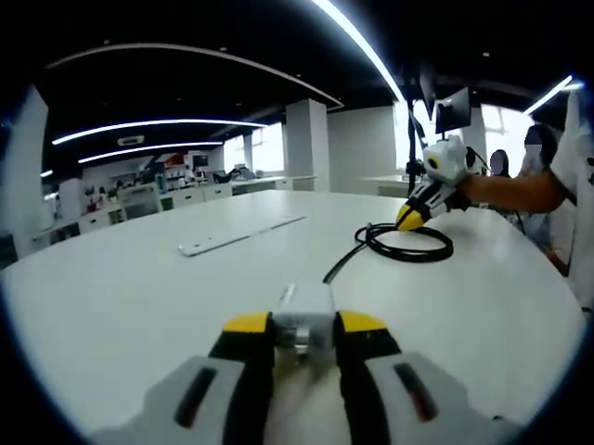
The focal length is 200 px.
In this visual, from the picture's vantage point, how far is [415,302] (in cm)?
14.9

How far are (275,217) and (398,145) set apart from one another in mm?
4683

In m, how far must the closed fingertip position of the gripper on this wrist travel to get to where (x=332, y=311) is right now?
0.036

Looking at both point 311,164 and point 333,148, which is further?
point 333,148

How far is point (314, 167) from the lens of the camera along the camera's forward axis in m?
4.176

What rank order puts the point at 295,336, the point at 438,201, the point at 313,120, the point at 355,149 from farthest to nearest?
the point at 355,149 > the point at 313,120 > the point at 438,201 > the point at 295,336

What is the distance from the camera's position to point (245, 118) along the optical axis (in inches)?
189.09

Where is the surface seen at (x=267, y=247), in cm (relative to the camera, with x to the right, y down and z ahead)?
(-5.3, 4.1, 31.1)

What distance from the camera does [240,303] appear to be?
17.0 centimetres

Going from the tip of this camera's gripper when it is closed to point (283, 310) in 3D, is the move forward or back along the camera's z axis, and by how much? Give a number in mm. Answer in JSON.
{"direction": "back", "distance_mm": 27}

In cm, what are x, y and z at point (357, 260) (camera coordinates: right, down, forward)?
(7.6, 5.1, 24.9)

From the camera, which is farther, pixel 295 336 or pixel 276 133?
pixel 276 133

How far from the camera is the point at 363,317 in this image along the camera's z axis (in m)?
0.090

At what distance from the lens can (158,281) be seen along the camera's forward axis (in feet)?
0.647

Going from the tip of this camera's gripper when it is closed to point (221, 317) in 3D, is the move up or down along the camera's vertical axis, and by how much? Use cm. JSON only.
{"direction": "down", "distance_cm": 3.5}

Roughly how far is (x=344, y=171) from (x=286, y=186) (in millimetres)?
2453

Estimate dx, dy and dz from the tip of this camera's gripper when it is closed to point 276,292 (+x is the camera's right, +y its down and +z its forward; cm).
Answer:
(-2.2, 2.2, 6.4)

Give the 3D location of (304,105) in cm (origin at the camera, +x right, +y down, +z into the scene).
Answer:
(10.1, -266.0, 391.6)

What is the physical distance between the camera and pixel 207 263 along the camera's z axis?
25.3cm

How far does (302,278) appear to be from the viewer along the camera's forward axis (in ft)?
0.702

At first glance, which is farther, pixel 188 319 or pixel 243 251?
pixel 243 251

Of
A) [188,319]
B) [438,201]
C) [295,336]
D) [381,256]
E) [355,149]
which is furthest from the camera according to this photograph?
[355,149]

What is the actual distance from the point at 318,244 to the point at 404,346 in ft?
0.722

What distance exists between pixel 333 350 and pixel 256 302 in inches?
3.55

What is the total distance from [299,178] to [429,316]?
12.633ft

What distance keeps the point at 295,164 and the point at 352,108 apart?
2.300 metres

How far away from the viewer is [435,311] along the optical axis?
0.427 ft
